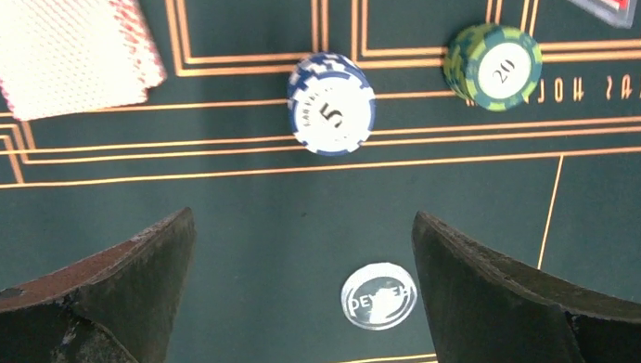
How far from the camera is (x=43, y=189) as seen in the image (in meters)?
0.218

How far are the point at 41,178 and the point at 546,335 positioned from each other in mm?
244

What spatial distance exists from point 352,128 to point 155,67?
0.102 metres

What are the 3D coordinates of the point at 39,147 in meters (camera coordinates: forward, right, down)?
(0.209, -0.152, -0.019)

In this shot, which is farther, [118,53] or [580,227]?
[580,227]

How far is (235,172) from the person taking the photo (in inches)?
8.94

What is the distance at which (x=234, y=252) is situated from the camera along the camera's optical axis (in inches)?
9.71

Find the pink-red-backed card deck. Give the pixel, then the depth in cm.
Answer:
(55, 26), 17.7 cm

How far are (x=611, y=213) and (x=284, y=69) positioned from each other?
232mm

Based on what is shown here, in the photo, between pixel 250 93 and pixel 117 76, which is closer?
pixel 117 76

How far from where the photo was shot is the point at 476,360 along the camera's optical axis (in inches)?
3.89

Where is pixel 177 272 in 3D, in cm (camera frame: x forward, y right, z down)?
(12.8, -4.6, 2.9)

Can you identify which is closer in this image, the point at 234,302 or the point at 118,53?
the point at 118,53

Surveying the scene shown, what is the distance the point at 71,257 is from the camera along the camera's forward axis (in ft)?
0.773

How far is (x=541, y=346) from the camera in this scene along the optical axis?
74mm

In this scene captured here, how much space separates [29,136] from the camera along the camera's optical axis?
0.206m

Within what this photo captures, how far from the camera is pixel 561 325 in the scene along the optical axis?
0.068 m

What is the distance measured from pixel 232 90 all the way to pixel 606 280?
0.938 ft
